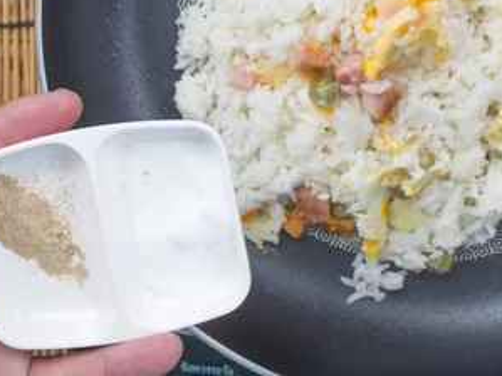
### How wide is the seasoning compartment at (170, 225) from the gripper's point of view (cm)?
4.2cm

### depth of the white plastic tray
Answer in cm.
39.2cm

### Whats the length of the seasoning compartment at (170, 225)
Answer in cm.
6.5cm

